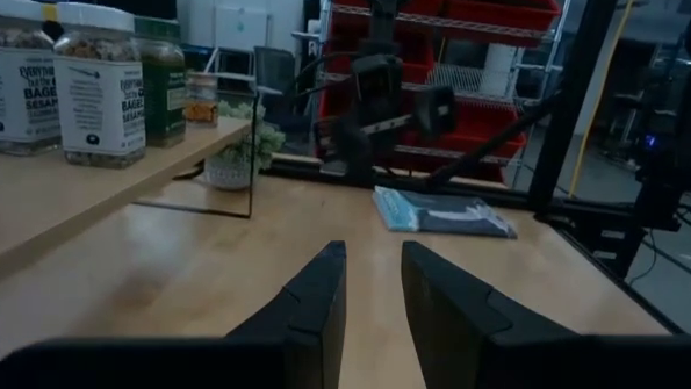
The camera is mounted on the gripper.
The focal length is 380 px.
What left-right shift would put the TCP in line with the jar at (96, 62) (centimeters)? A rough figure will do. left by 17 centimeters
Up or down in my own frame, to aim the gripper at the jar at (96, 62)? up
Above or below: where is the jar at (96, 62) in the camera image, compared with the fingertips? above
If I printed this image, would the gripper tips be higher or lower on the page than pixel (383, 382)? higher
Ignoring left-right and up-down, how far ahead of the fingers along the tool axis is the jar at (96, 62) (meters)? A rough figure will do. 0.16 meters
